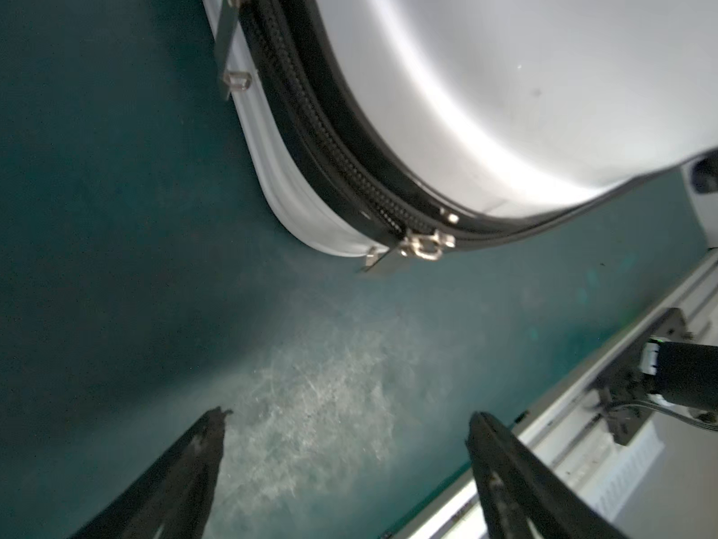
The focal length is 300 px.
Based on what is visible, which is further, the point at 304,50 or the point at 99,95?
the point at 99,95

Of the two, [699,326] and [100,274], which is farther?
[699,326]

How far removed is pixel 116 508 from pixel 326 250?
13.6 cm

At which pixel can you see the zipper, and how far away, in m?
[341,154], 0.086 m

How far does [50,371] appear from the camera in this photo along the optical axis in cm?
13.5

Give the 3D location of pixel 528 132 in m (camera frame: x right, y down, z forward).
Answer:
(0.036, -0.027, 0.065)

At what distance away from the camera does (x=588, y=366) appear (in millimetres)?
315

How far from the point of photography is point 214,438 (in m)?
0.09

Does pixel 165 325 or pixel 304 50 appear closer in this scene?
pixel 304 50

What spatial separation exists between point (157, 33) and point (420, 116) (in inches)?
7.38

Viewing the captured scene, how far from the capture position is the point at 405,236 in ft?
0.32

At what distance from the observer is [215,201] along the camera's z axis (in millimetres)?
173

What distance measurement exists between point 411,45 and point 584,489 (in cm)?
39.0

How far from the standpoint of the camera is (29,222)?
0.14 meters

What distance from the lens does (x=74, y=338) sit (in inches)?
5.52

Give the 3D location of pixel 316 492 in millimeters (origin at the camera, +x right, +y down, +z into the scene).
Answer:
(-26, 127, 185)

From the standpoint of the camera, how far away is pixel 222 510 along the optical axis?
6.37 inches

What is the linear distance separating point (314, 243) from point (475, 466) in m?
0.12
